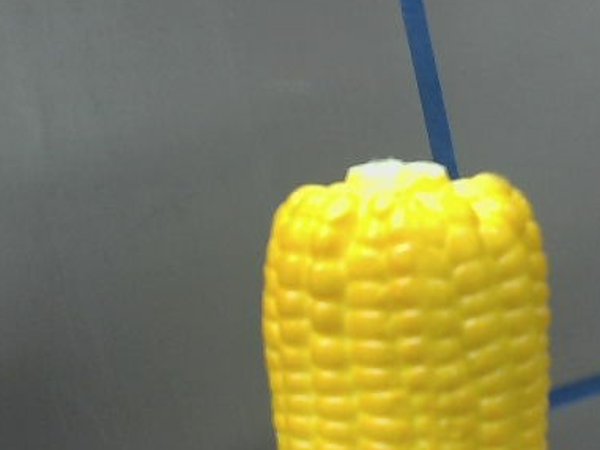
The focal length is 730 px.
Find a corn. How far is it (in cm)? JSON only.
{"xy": [408, 317], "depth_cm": 11.2}
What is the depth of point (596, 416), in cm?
33.1
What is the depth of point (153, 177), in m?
0.276
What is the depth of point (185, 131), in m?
0.278
